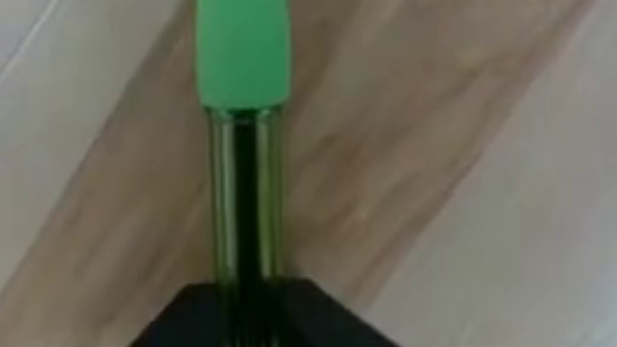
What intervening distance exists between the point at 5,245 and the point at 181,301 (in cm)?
2.3

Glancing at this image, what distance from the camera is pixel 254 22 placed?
0.08 meters

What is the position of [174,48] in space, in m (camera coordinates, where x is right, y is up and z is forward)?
(-0.015, 0.014, 0.084)

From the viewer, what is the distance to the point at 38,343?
0.09 m

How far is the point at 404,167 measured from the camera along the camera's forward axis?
92mm

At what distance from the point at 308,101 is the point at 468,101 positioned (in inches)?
0.71

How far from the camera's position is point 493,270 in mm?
97

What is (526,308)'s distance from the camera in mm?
99

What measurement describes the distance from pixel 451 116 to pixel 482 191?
10 millimetres

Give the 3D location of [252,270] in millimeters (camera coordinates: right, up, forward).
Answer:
(-7, -12, 90)

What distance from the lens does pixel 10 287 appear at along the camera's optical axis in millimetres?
88

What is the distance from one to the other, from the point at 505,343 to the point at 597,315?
0.038 feet

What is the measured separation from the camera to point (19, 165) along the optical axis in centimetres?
8.4

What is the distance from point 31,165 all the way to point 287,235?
31mm

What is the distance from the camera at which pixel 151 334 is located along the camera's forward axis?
85 mm

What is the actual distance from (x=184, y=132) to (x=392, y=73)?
2.4cm

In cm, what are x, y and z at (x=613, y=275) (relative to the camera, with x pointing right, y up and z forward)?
(3.7, -1.3, 9.9)

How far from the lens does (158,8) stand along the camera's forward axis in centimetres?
8.2
